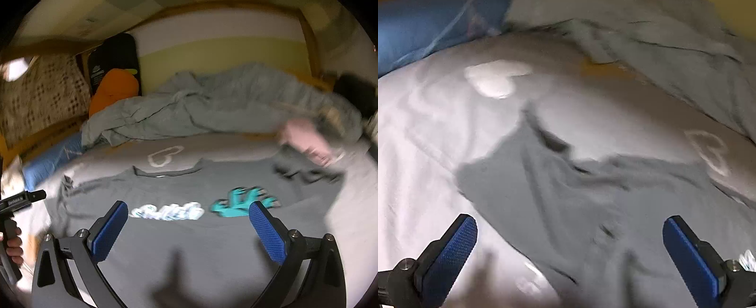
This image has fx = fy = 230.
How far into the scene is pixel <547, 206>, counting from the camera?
0.196 m
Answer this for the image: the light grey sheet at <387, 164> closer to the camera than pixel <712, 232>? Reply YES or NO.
YES
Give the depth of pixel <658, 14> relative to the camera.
0.525 m
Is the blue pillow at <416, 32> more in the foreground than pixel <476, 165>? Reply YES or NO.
NO
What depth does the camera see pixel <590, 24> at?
0.503 m
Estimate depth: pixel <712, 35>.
0.624 m
